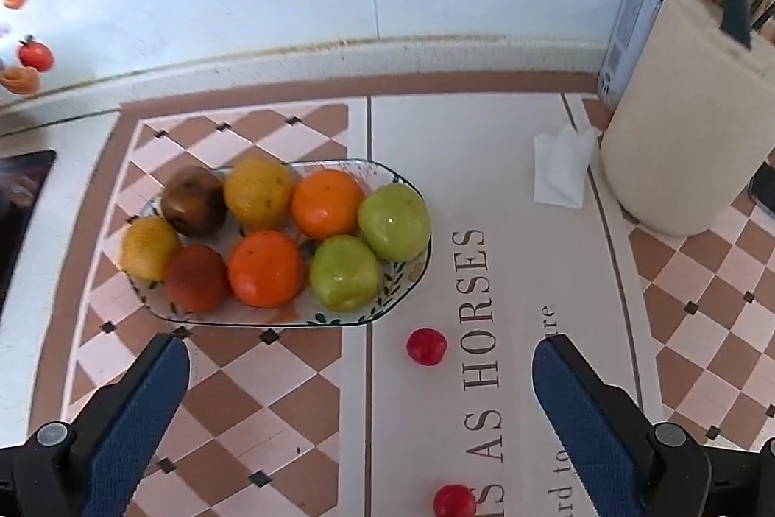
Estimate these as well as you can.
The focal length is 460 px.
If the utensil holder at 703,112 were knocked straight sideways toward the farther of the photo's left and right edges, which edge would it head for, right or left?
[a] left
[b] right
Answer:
[a]
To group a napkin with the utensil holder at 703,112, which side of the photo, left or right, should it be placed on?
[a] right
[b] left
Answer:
[a]
